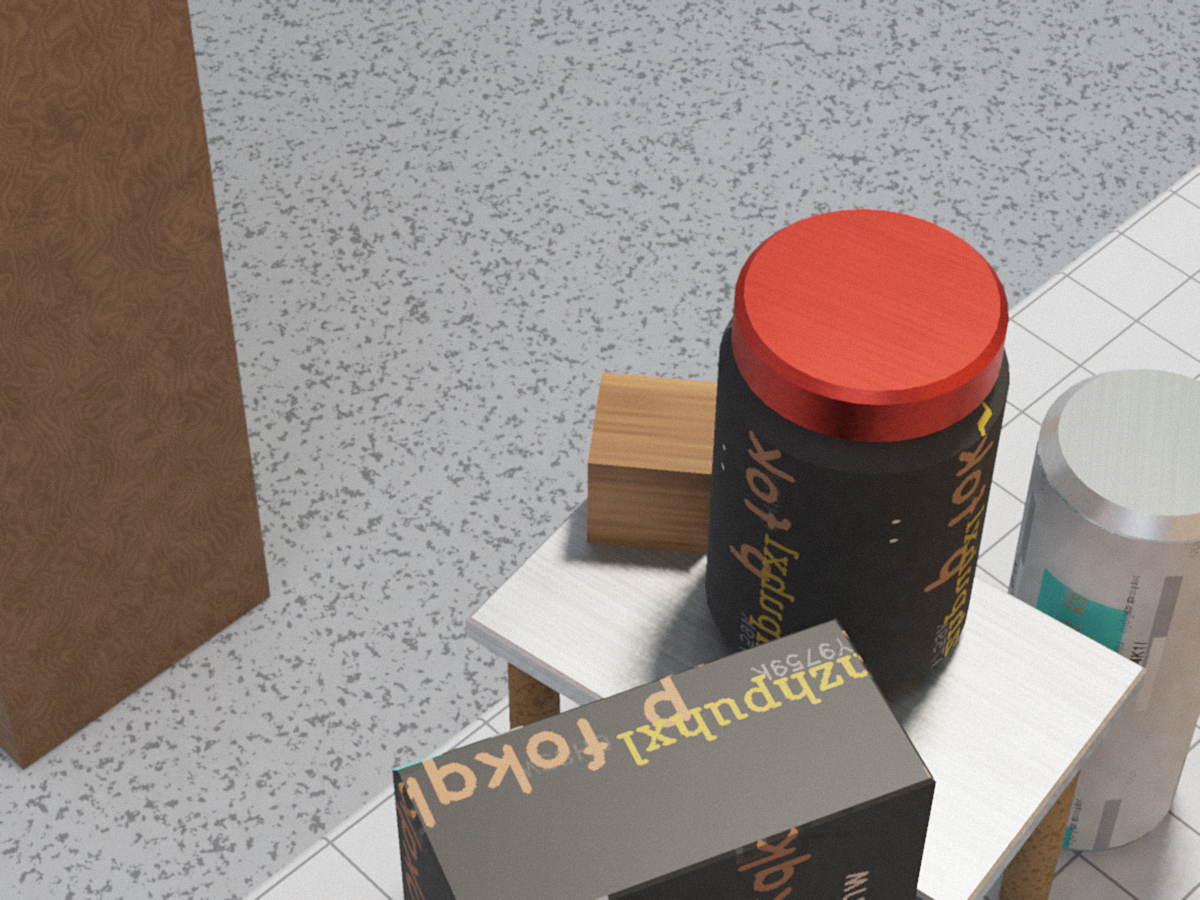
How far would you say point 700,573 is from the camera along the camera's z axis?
2.020 feet

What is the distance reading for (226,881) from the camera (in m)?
1.563

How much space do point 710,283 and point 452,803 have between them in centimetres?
144.7

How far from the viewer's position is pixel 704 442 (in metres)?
0.604

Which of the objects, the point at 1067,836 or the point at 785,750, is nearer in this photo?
the point at 785,750

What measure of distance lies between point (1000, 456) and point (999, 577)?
1.81 inches

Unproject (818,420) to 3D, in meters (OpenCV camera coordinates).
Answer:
(0.044, -0.006, 0.525)

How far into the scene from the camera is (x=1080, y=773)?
65.5 centimetres

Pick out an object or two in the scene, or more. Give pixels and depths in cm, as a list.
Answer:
- jar (856, 437): 52.5 cm
- cube (651, 463): 60.0 cm

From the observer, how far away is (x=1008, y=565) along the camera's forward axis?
2.456ft

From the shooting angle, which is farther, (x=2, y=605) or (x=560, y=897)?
(x=2, y=605)

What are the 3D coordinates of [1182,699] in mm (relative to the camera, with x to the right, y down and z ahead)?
(141, 61, 638)

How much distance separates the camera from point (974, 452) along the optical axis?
1.766ft

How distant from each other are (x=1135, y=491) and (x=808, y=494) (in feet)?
0.306

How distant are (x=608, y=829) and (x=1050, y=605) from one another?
189mm

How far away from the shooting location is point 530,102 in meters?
2.031

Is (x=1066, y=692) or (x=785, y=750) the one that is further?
(x=1066, y=692)

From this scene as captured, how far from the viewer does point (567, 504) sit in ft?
5.777
